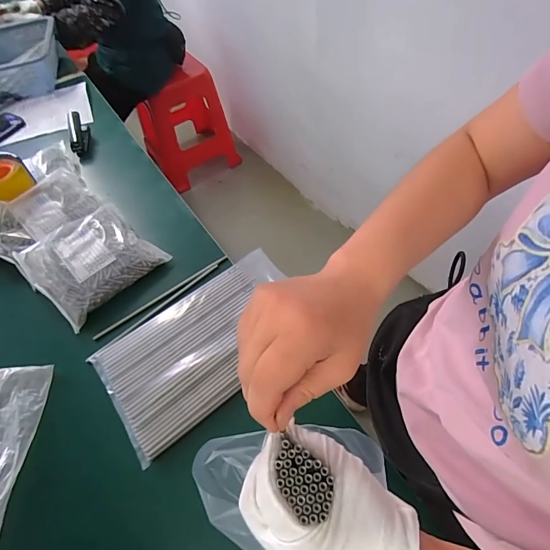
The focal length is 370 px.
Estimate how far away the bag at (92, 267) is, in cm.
64.7
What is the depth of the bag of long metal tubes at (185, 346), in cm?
56.0
